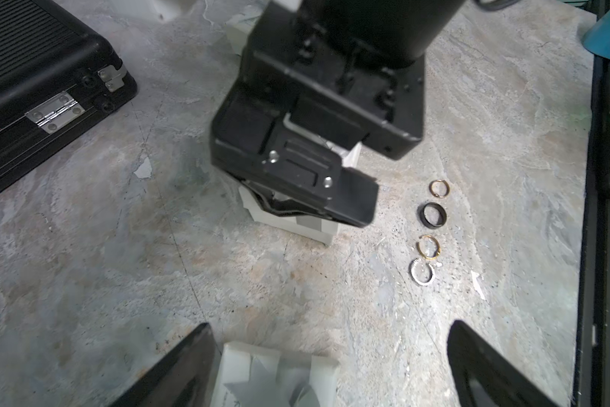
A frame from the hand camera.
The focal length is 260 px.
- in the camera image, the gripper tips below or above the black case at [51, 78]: Below.
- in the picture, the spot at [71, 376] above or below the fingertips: Below.
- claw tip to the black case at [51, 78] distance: 11 in.
